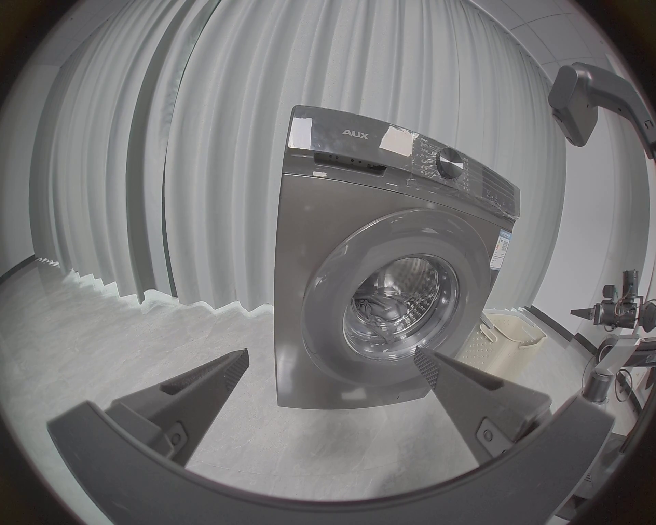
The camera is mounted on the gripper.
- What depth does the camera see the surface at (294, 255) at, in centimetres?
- 32.7 cm
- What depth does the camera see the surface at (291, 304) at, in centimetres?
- 36.1 cm
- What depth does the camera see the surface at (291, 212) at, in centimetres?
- 29.9 cm
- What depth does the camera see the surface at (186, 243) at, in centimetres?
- 82.3 cm
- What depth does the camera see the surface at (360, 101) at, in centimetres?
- 66.4 cm
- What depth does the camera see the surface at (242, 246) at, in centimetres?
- 86.3 cm
